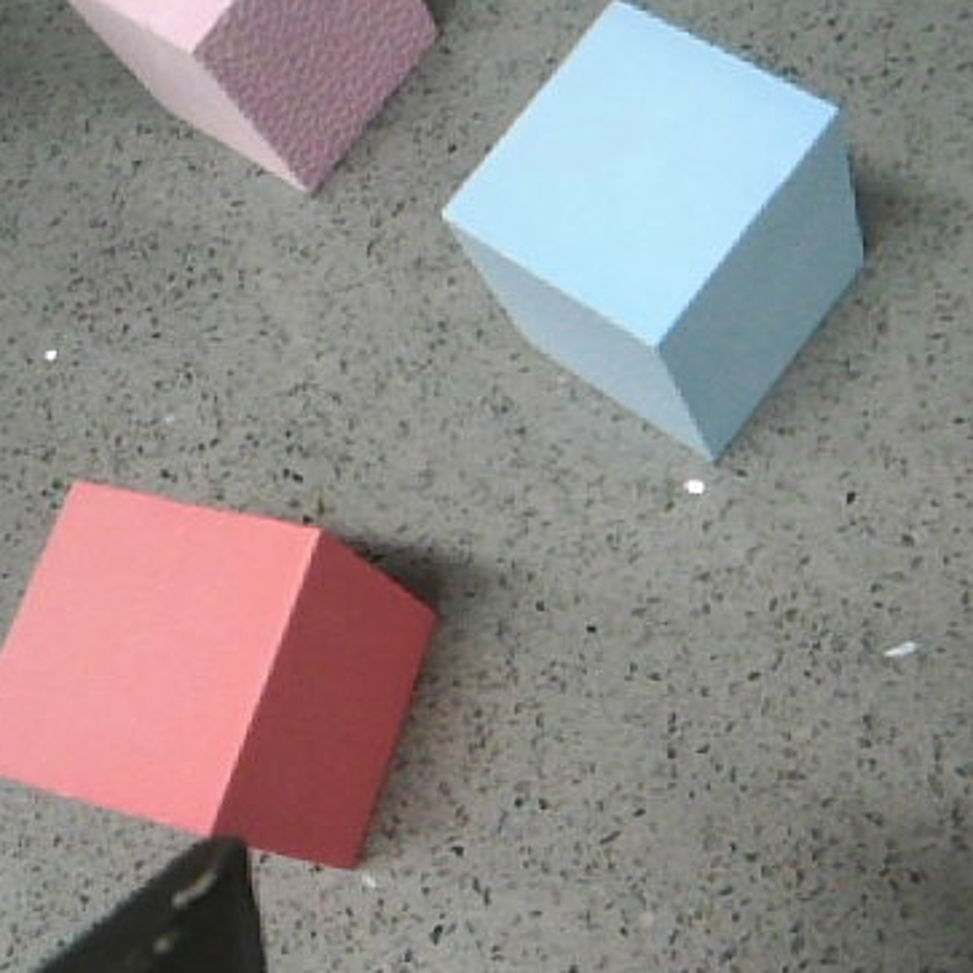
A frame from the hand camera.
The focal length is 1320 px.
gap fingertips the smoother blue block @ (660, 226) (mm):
174
